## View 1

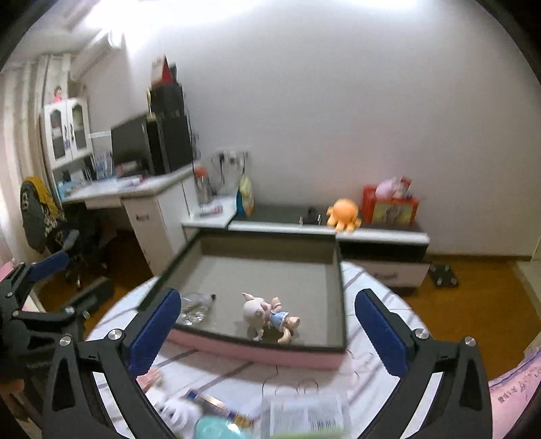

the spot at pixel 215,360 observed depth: 227 mm
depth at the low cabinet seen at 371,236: 973 mm
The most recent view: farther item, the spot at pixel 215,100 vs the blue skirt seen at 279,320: the spot at pixel 215,100
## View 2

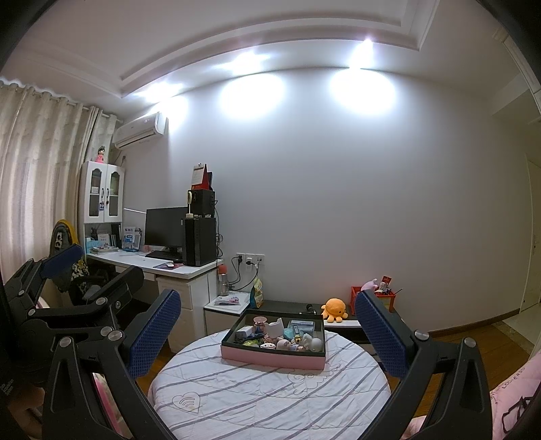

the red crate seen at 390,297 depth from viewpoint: 1243 mm
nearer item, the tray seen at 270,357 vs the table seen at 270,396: the table
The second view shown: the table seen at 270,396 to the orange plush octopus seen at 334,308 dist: 1040 mm
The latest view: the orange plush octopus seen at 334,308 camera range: 1273 mm
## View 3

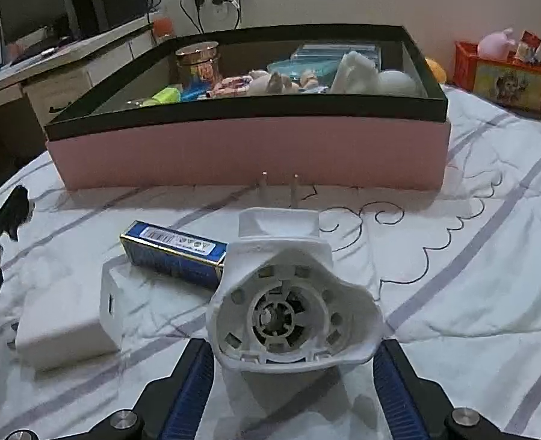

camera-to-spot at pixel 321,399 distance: 120 mm
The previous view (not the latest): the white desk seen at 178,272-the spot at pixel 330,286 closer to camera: the white desk seen at 178,272
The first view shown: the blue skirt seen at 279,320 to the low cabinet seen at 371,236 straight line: 912 mm
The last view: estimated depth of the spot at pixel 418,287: 151 mm
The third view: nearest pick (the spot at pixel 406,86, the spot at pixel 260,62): the spot at pixel 406,86
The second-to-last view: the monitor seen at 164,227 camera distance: 1731 mm
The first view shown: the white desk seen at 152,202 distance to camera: 966 mm
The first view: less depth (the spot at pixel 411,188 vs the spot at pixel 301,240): the spot at pixel 301,240
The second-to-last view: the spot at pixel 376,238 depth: 1460 mm
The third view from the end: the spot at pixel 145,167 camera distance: 1339 mm
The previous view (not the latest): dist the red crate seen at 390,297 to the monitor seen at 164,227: 1935 mm
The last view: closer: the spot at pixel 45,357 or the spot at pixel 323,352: the spot at pixel 323,352
